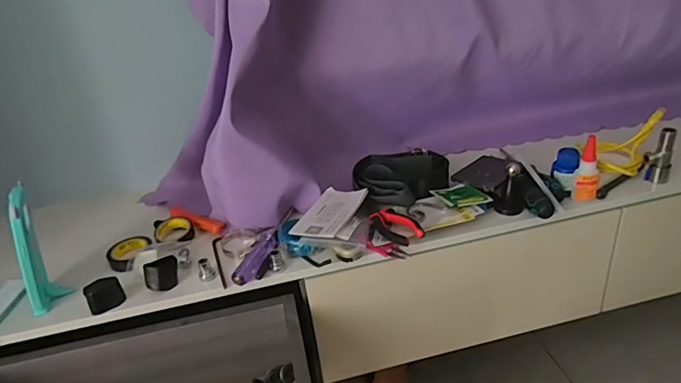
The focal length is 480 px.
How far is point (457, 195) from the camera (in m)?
0.74
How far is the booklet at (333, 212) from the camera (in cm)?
71.1
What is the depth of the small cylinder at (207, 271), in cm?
66.1
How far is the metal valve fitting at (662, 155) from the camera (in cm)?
74.7
